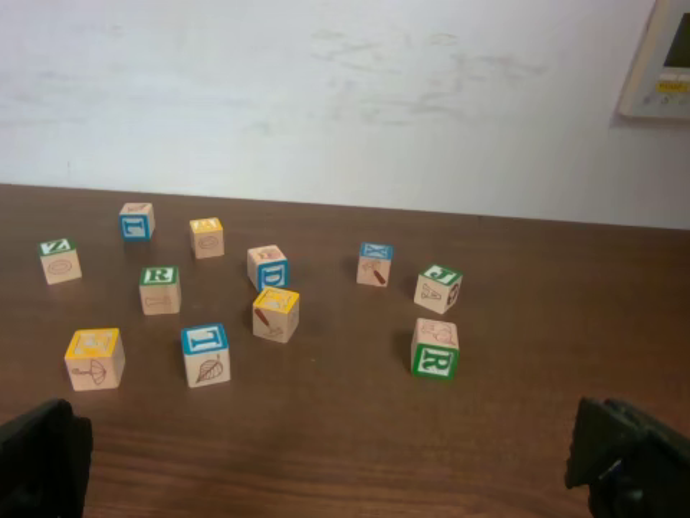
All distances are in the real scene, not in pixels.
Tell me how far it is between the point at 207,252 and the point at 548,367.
About 330 mm

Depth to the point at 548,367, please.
About 377 mm

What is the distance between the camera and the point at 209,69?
About 539 mm

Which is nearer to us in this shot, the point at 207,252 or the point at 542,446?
The point at 542,446

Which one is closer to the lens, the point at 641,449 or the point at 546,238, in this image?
The point at 641,449

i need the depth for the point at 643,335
About 425 mm

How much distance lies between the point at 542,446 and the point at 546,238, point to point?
About 330 mm

